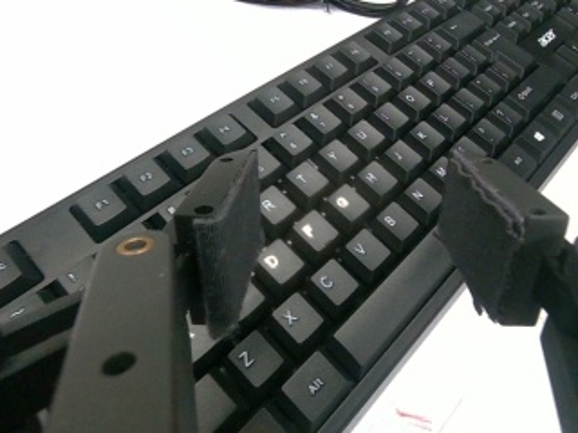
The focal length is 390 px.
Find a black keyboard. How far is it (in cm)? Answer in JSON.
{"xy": [483, 76], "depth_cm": 21.2}
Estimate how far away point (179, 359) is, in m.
0.055
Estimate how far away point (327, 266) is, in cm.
14.5
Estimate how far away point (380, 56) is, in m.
0.211
